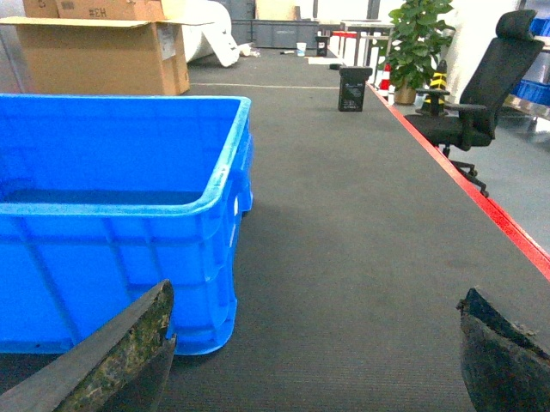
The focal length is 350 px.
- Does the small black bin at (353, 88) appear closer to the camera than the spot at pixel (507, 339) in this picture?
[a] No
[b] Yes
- [a]
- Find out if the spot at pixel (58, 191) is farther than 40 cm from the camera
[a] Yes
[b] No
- [a]
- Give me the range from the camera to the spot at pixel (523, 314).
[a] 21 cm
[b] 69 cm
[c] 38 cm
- [c]
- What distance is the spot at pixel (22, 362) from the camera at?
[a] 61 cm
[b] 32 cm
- [b]
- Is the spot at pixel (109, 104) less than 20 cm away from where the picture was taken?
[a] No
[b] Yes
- [a]
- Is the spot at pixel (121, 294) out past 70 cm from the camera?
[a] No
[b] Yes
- [a]
